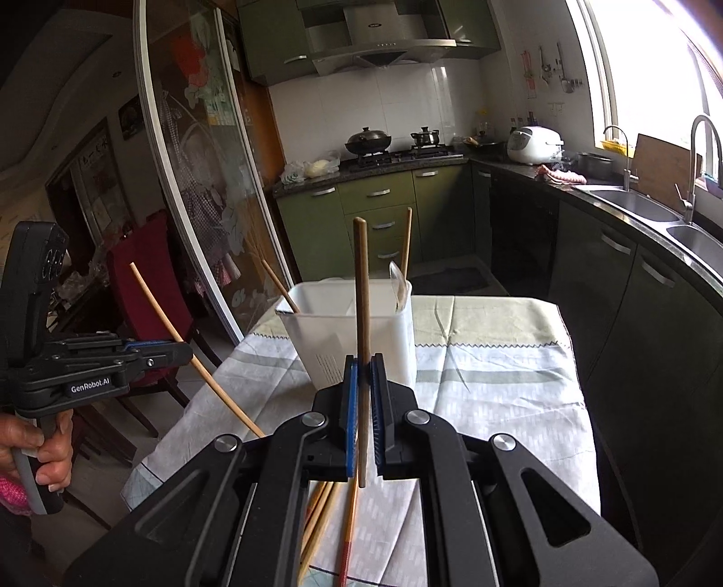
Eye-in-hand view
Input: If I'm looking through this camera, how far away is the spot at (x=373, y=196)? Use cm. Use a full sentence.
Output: The range from the camera to the spot at (x=373, y=196) is 167.2 centimetres.
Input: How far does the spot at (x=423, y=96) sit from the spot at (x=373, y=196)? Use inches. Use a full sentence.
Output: The vector from the spot at (x=373, y=196) to the spot at (x=423, y=96) has a length of 40.6 inches.
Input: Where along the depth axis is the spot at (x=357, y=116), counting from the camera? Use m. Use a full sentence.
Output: The spot at (x=357, y=116) lies at roughly 1.825 metres from the camera.
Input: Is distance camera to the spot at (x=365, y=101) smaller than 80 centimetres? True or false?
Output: False.
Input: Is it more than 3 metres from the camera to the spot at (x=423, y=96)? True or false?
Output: False.
